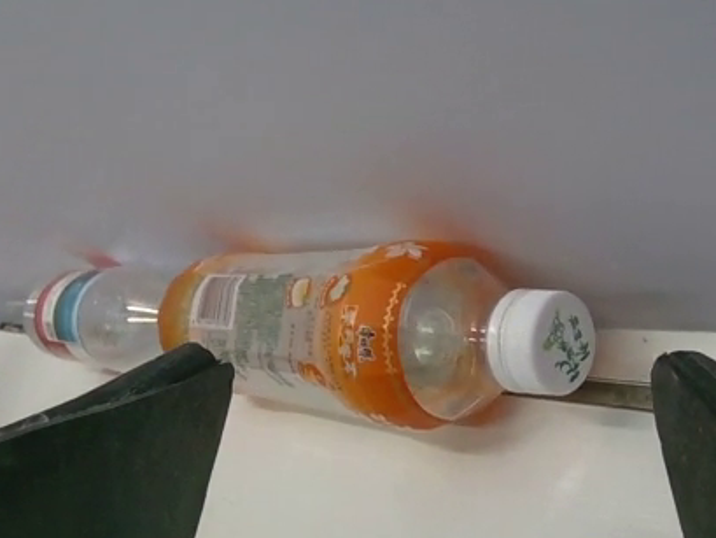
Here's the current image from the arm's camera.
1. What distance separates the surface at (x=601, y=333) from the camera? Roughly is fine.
10 inches.
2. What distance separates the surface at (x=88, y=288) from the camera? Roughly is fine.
18 inches.
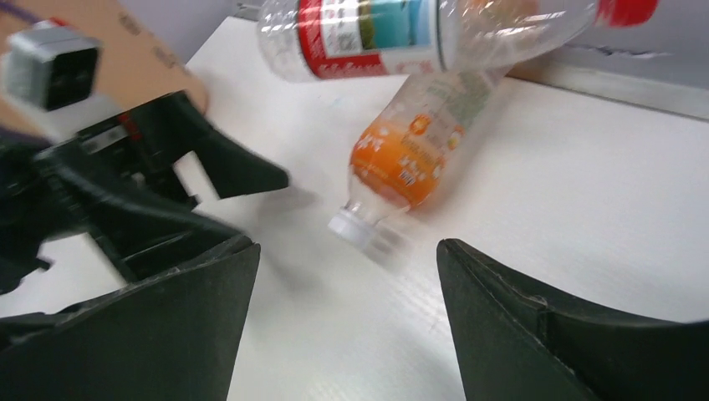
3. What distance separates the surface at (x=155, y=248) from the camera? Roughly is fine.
9 inches.
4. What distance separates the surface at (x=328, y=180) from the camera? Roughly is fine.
13 inches.
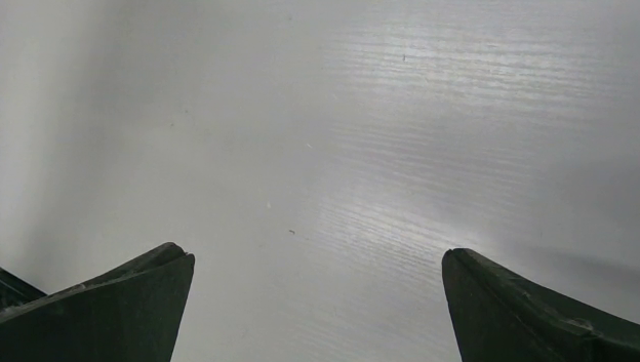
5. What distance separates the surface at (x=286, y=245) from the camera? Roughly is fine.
11 inches.
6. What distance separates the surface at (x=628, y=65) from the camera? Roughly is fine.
7 inches.
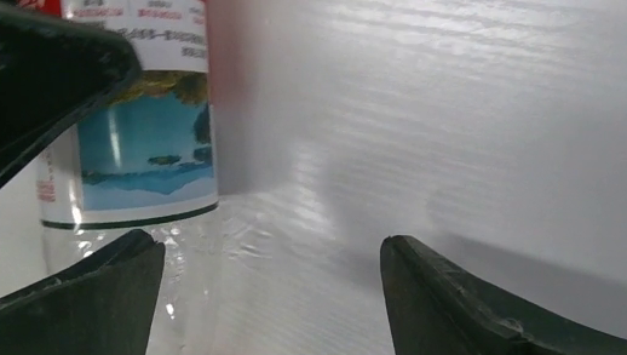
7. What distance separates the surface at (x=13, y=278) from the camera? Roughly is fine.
11 inches.
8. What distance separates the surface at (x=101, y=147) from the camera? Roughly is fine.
6 inches.
